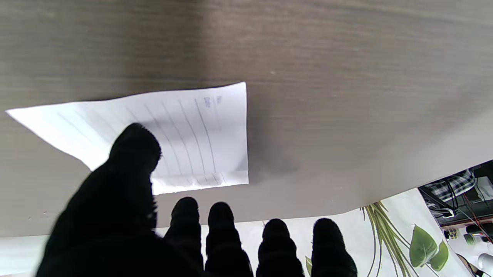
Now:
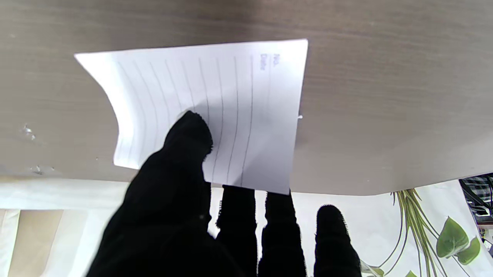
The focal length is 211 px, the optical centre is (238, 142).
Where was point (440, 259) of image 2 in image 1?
[415, 269]
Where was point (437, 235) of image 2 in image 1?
[408, 245]
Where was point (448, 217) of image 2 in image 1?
[415, 225]
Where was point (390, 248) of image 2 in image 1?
[368, 264]
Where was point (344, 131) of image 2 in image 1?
[292, 161]
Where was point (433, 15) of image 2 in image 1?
[325, 63]
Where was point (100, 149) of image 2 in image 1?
[45, 203]
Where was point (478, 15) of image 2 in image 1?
[362, 61]
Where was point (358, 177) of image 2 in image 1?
[323, 199]
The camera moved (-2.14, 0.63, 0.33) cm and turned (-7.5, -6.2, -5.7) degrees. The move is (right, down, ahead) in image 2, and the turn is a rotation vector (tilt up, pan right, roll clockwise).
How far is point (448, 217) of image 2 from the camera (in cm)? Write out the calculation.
Same point in image 1: (415, 225)
Lens distortion: small
With the camera's turn undone = (415, 225) rotated by (7.5, 6.2, 5.7) degrees = (439, 220)
Disparity in x = 439 - 448 = -9 px, too small to triangulate
Depth by eye ~ 44.7 cm
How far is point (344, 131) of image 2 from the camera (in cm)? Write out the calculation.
Same point in image 1: (292, 161)
Lens distortion: small
With the camera's turn undone = (292, 161) rotated by (7.5, 6.2, 5.7) degrees = (316, 140)
Disparity in x = 316 - 344 = -28 px
Pixels from centre = 316 - 238 = 78 px
Depth = (focal length * move right - pixels from centre * move ahead) / disparity = (211 * (-2.14) - 78 * 0.33) / (-28) = (-451.54 - 25.74) / (-28) = -477.28 / (-28) = 17.0 cm
